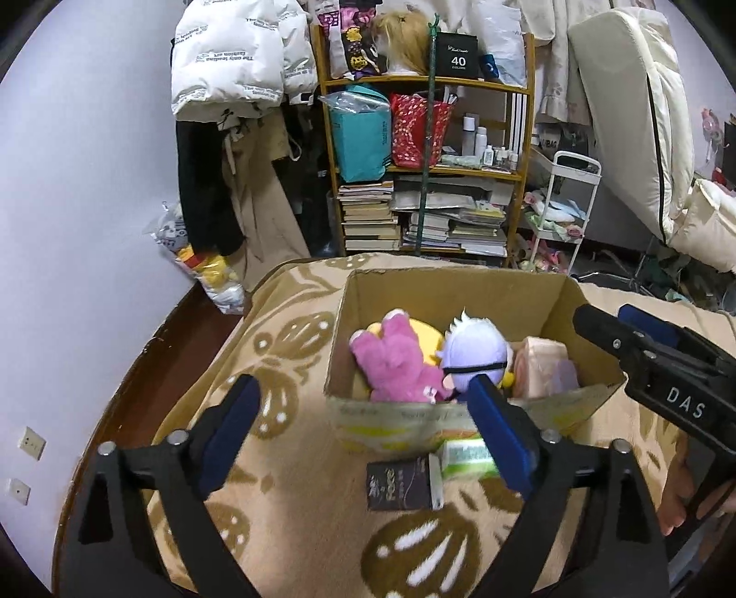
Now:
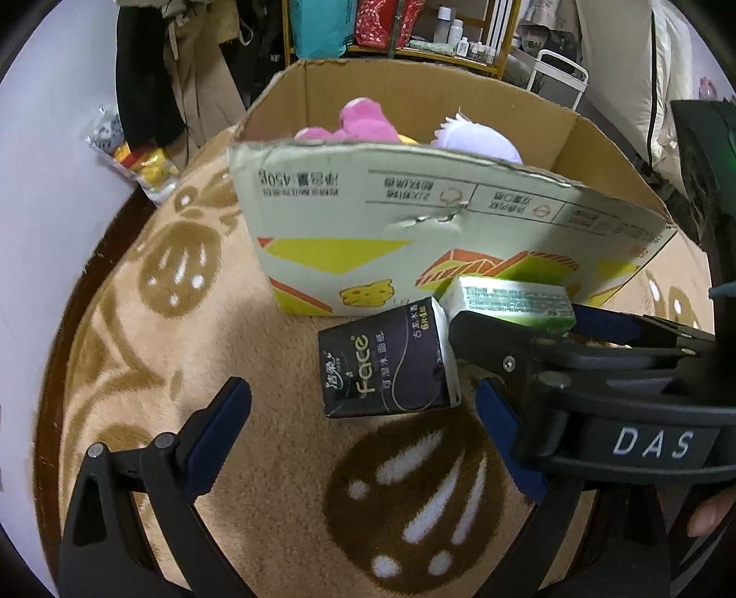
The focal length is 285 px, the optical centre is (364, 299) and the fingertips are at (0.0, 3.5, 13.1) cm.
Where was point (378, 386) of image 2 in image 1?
[397, 496]
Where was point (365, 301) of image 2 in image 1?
[394, 448]
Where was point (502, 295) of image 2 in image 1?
[472, 450]
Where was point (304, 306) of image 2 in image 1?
[358, 448]
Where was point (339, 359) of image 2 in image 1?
[377, 480]
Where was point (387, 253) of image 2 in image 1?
[404, 432]
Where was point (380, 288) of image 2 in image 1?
[401, 444]
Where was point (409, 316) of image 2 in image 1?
[416, 463]
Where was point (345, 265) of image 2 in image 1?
[382, 435]
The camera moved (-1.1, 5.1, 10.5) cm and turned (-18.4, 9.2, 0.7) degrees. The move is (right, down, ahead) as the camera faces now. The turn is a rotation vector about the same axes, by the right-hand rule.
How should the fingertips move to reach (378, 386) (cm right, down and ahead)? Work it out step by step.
Same point in image 1: (397, 496)
Lens distortion: too large to triangulate
Depth ≈ 11.9 cm
Right of the camera ≈ 0.6 cm
Down from the camera ≈ 3.8 cm
Offset = (right, down, depth) − fingertips = (0.6, 3.8, 11.9) − (0.0, 3.5, 13.1) = (0.6, 0.3, -1.2) cm
Between the fingers? yes
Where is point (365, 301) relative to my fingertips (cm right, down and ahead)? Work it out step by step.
Same point in image 1: (394, 448)
Lens distortion: too large to triangulate
Depth ≈ 15.1 cm
Right of the camera = (x − centre x) × depth ÷ focal length = (365 − 364) × 15.1 ÷ 285 = 0.1 cm
Down from the camera = (y − centre y) × depth ÷ focal length = (301 − 299) × 15.1 ÷ 285 = 0.1 cm
Offset = (right, down, depth) − fingertips = (0.1, 0.1, 15.1) − (0.0, 3.5, 13.1) = (0.1, -3.4, 2.0) cm
Between the fingers? no
